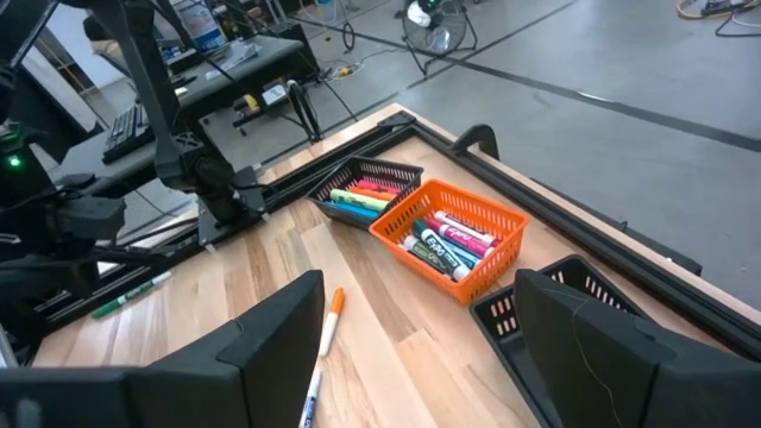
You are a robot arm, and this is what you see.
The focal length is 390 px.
The gripper must shift which way to line up with the orange-capped marker at 339,299, left or right?
Answer:
Left.
How far should I advance the hand so its fingertips are level with the orange-capped marker at 339,299?
Answer:
30.2cm.
Should the gripper go up or down in the onboard camera view so it's aimed squarely at the orange-capped marker at 339,299?
Answer:
Down.
